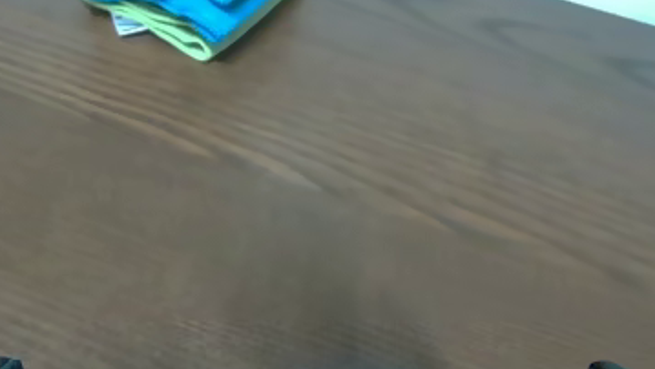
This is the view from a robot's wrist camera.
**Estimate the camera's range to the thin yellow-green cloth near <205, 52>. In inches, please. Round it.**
15 in

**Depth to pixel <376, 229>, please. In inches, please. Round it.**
12 in

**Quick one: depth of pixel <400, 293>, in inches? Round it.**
11 in

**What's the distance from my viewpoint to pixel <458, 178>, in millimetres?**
355 mm

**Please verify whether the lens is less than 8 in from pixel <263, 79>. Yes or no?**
no

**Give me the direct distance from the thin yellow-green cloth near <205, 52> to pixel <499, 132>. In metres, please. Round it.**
0.20 m

